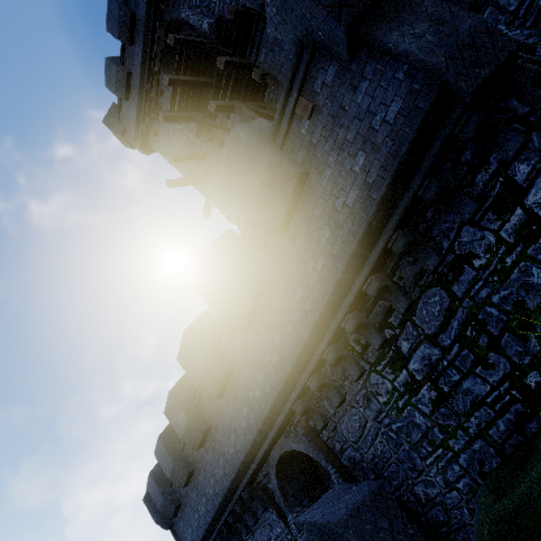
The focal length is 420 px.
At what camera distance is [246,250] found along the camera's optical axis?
9629 millimetres

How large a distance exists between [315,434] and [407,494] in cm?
240

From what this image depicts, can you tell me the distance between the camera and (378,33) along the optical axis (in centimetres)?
615

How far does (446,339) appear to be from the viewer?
23.4 feet

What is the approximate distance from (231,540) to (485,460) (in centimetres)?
1175

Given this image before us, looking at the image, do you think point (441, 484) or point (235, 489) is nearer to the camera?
point (441, 484)

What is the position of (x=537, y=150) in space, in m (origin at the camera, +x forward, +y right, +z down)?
(5.68, 3.54, -1.57)

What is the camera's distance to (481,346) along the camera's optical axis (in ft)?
22.1

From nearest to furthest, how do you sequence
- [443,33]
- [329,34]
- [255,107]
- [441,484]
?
[443,33] < [329,34] < [441,484] < [255,107]

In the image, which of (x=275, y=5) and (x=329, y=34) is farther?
(x=275, y=5)

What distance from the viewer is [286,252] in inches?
347

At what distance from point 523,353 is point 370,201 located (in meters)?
3.29

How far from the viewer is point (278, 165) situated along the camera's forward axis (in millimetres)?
7803

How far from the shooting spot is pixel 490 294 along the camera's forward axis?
21.2ft

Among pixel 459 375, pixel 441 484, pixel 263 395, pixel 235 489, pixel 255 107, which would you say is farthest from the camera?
pixel 255 107

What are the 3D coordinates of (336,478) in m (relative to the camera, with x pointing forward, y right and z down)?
(9.74, 1.56, 4.95)

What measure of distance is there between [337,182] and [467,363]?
12.4 feet

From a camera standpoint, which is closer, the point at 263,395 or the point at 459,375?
the point at 459,375

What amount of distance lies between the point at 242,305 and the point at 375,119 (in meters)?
5.02

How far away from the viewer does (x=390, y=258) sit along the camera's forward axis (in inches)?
299

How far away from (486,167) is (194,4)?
596 inches

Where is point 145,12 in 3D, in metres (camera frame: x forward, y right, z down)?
(18.30, -5.36, -11.01)

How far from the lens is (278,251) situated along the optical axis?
29.4 ft
